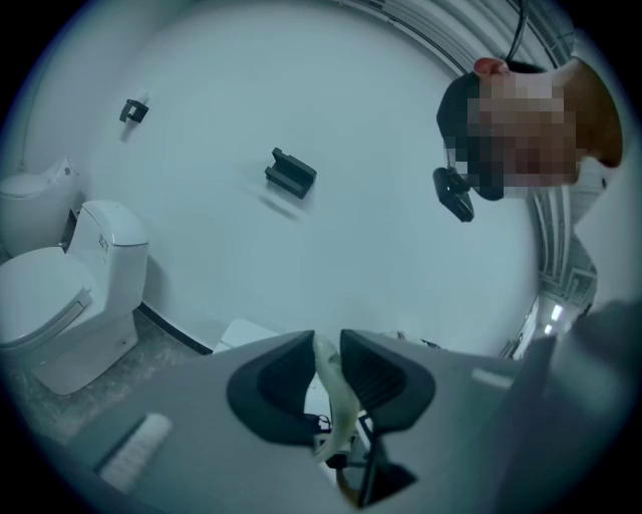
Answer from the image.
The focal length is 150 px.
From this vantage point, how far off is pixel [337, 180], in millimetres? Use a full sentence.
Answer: In this image, the depth of pixel [337, 180] is roughly 569 millimetres.
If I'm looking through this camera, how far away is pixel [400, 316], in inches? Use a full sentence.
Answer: The range from the camera to pixel [400, 316] is 29.4 inches.
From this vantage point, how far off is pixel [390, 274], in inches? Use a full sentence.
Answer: The z-distance from the camera to pixel [390, 274] is 26.9 inches.
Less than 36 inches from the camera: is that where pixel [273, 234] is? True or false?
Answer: true
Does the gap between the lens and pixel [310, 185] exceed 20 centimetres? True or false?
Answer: true
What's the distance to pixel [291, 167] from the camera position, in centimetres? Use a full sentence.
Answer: From the viewpoint of this photo, pixel [291, 167] is 49.0 centimetres away.
